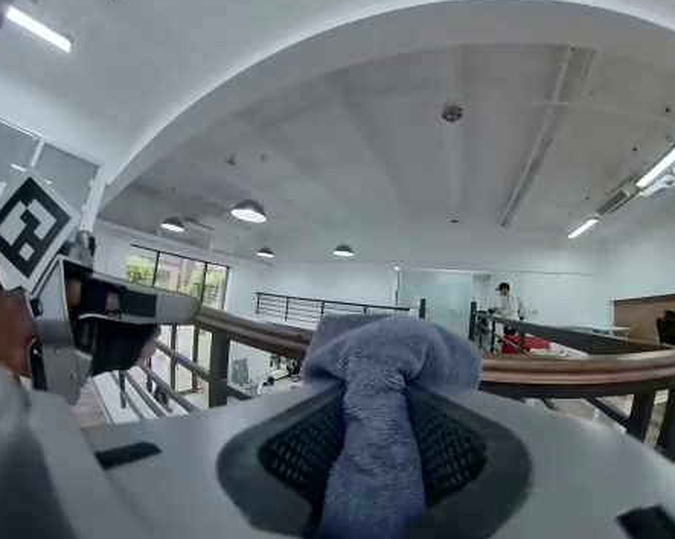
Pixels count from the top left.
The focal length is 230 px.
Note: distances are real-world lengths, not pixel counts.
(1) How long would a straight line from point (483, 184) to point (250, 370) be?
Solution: approximately 9.84 m
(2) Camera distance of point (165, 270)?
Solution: approximately 6.59 m
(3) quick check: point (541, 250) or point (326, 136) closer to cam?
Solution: point (326, 136)
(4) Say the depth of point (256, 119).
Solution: approximately 3.38 m
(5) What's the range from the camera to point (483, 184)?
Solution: approximately 4.11 m
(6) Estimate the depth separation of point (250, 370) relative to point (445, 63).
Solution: approximately 6.70 m
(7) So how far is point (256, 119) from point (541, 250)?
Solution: approximately 7.22 m
